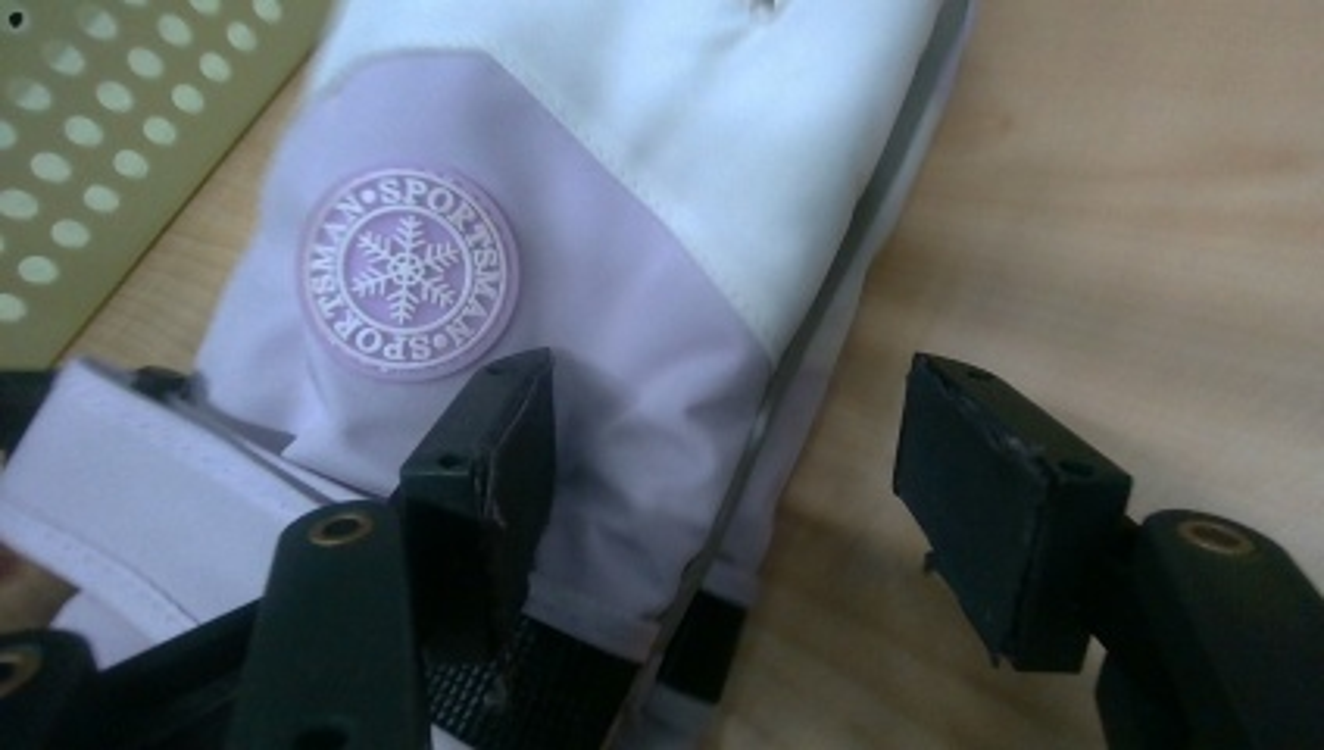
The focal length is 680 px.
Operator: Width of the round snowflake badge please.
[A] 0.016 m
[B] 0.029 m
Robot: B
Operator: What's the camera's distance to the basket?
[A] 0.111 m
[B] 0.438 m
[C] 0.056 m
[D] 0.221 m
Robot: D
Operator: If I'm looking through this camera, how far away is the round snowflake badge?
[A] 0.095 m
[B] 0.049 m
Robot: A
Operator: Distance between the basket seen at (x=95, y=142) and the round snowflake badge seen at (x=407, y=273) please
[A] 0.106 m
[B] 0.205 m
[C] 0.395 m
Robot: B
